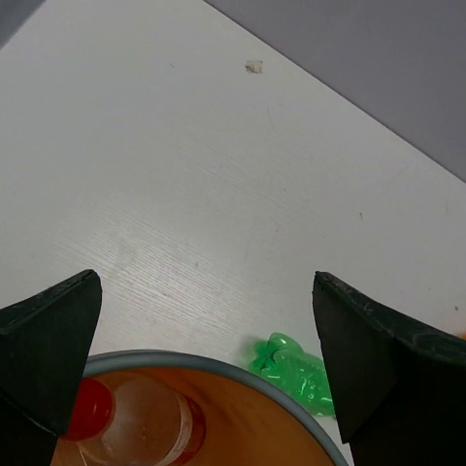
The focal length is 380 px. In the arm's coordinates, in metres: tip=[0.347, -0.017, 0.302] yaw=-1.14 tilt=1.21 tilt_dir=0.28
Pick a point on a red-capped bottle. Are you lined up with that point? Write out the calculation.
Red-capped bottle: at (139, 422)
Going straight down, the gripper lands at: (118, 326)
Gap right in the picture ≈ 0.006 m
Gap up in the picture ≈ -0.076 m
Picture right, in the arm's axes = (cos(yaw), sin(yaw)) = (cos(-1.14), sin(-1.14)) = (0.418, -0.909)
Picture up, in the arm's axes = (-sin(yaw), cos(yaw)) = (0.909, 0.418)
Move = gap right × picture right + gap up × picture up = 0.006 × (0.418, -0.909) + (-0.076) × (0.909, 0.418) = (-0.067, -0.037) m
New position = tip + move = (0.347, -0.017) + (-0.067, -0.037) = (0.280, -0.054) m
Distance to move = √((-0.067)² + (-0.037)²) = 0.077 m
Lined up (within 0.02 m)? 0.077 ≥ 0.02, so no
